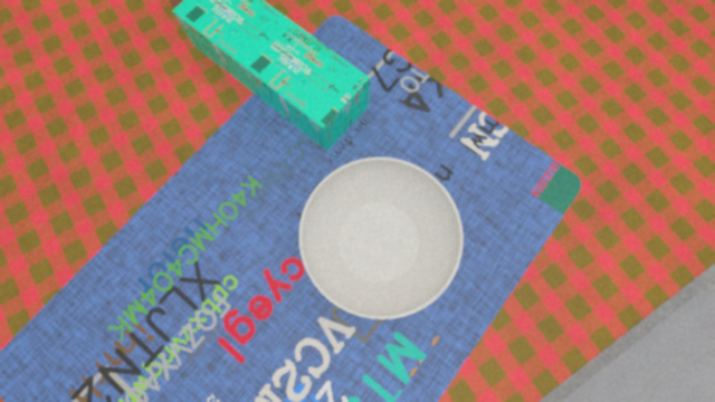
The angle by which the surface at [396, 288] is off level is 42°.
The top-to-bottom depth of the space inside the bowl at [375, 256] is 32 millimeters.
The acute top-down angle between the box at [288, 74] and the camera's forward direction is 50°.
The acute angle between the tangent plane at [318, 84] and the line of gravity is 90°.
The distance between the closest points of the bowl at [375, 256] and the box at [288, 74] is 32 millimeters.
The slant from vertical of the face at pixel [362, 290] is 47°.
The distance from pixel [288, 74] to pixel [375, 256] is 150 millimeters.
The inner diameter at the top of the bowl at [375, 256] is 106 millimeters.
